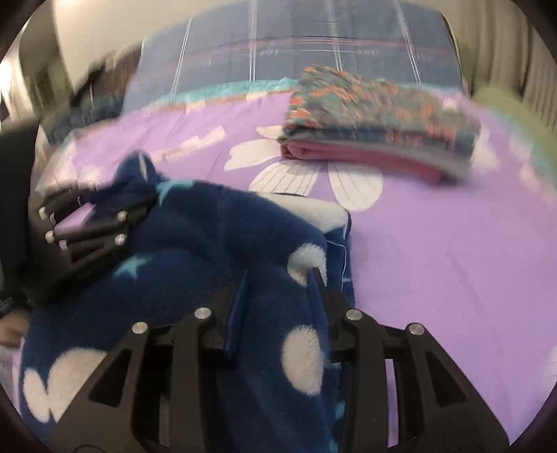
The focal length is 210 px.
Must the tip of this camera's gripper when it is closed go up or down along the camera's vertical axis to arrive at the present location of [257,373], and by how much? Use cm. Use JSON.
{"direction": "down", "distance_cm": 2.9}

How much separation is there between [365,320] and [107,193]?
0.220 metres

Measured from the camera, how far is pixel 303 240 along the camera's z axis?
0.122 metres

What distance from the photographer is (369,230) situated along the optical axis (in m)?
0.147

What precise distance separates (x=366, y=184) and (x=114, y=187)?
0.238 metres

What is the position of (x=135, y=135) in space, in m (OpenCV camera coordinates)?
(-0.426, -0.252, 0.492)

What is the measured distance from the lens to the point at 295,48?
586 millimetres

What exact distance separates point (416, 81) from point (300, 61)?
0.443 m

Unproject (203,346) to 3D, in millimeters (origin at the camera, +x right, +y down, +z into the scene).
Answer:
(-27, 45, 63)

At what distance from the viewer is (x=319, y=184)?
186mm

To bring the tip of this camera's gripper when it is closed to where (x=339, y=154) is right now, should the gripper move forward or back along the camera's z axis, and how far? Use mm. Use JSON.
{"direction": "forward", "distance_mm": 64}

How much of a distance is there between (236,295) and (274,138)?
0.792 feet

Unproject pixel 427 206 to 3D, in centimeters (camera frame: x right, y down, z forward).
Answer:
(12.9, -1.3, 15.4)

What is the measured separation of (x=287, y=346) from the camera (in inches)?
3.31

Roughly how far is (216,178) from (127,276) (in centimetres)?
14.3

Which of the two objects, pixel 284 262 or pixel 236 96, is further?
pixel 236 96

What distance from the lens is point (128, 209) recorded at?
13.9 cm

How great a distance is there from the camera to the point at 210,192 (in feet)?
0.471

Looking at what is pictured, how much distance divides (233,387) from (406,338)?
73 millimetres

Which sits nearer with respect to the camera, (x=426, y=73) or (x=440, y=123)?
(x=440, y=123)

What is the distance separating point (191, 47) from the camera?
0.610 meters

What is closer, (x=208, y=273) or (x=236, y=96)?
(x=208, y=273)

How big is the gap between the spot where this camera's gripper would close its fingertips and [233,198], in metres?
0.061

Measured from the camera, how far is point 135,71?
689 millimetres

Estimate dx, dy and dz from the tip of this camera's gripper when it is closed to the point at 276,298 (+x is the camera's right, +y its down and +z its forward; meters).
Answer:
(-0.002, 0.002, -0.028)

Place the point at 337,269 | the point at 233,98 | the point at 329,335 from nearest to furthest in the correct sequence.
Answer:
the point at 329,335 → the point at 337,269 → the point at 233,98

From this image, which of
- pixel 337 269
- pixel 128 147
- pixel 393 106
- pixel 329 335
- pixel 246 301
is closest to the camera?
pixel 329 335
